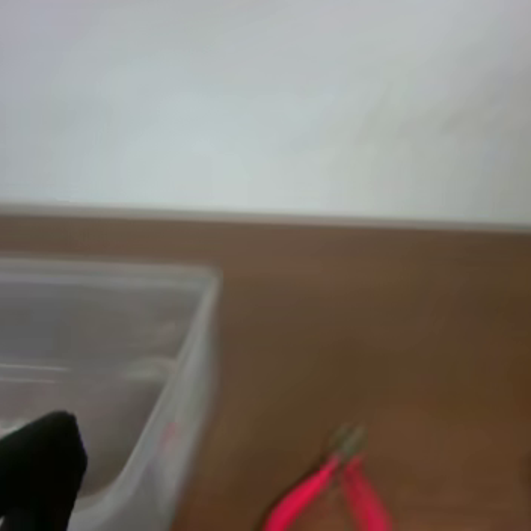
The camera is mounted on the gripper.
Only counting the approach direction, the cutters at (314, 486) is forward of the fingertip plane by 157 mm.
